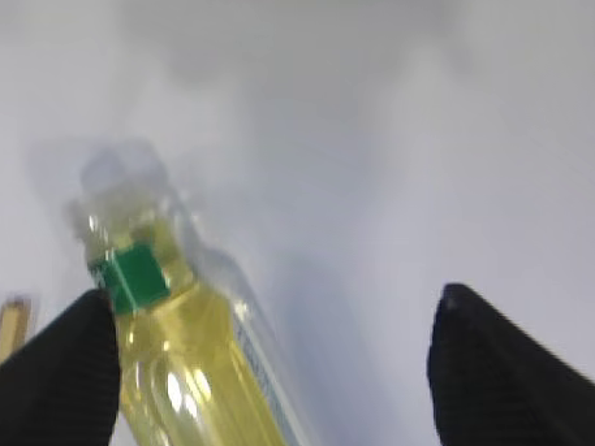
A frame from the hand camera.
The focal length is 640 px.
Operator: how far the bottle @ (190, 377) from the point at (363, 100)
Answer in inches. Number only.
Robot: 6.2
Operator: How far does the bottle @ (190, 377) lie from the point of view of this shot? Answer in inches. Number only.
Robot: 10.9
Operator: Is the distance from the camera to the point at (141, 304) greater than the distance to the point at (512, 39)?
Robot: No
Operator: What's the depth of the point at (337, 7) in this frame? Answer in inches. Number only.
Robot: 12.6
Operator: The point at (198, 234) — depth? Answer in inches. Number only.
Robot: 12.7
